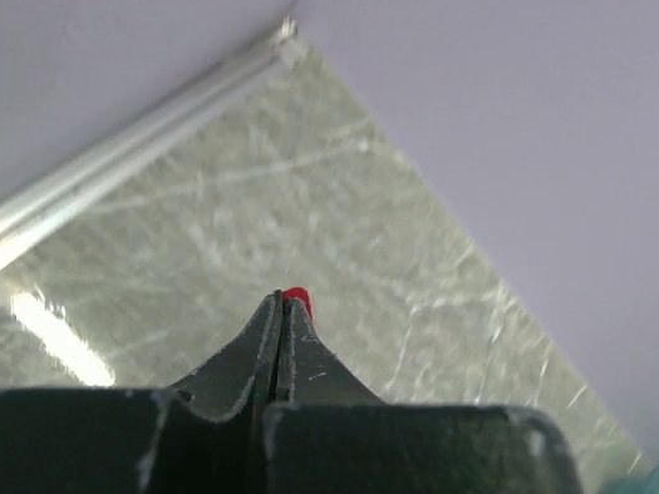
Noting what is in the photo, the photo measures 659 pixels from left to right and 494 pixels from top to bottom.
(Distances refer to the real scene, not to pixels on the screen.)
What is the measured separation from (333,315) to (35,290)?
289mm

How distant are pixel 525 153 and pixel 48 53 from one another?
49.9 centimetres

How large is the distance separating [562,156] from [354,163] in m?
0.24

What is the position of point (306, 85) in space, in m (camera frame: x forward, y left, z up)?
(0.613, 0.029, 0.201)

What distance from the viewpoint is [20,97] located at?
0.30 meters

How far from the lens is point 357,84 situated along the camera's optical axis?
648mm

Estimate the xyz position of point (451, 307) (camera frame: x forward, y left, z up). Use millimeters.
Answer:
(641, -156, -79)

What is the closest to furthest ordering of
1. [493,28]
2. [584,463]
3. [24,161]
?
1. [24,161]
2. [493,28]
3. [584,463]

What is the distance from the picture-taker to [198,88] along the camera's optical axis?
1.752ft

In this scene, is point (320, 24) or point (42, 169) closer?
point (42, 169)

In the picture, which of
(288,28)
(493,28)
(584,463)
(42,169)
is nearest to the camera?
(42,169)

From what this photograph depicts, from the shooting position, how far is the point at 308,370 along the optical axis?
88mm

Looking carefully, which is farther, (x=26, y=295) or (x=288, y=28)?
(x=288, y=28)

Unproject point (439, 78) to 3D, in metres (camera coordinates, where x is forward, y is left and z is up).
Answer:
(0.585, -0.130, 0.199)

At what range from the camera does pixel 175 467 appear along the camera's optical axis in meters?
0.04

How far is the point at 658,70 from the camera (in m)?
0.47

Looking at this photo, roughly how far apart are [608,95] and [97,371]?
0.55 metres

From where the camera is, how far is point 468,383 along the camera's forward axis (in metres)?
0.62

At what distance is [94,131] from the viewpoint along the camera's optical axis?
43.7 cm

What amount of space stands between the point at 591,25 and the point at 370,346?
38.8 centimetres

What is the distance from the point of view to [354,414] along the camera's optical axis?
33 mm

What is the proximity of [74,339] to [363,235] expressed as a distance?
1.095 feet

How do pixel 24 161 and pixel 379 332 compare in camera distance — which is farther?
pixel 379 332
